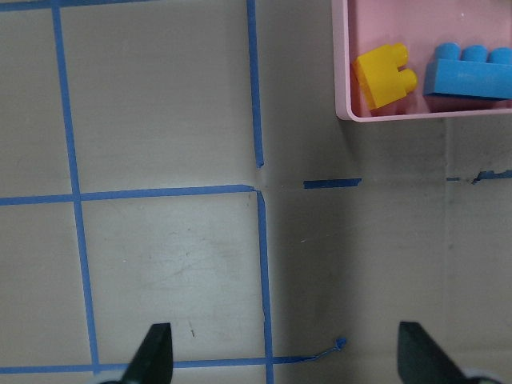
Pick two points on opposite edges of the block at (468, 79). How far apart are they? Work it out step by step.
Actual size ≈ 6.0 cm
Edges: (467, 97), (471, 46)
Size in the image = √((471 − 467)² + (97 − 46)²) = 51 px
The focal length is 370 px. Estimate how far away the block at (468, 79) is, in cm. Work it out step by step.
Depth = focal length × actual size ÷ size in the image = 370 × 6.0 ÷ 51 = 43.5 cm
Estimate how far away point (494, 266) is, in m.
0.49
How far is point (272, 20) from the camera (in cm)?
45.2
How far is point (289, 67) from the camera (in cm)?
45.9
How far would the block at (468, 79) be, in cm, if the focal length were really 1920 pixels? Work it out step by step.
Depth = focal length × actual size ÷ size in the image = 1920 × 6.0 ÷ 51 = 225.9 cm
